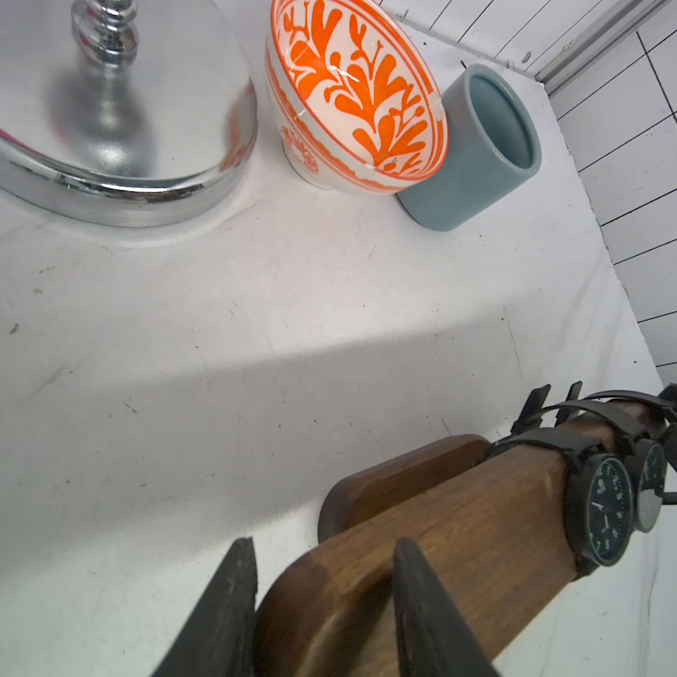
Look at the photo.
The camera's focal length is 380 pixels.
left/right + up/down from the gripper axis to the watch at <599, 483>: Right 10.7 cm / down 2.2 cm.
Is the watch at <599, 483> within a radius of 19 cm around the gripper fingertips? Yep.
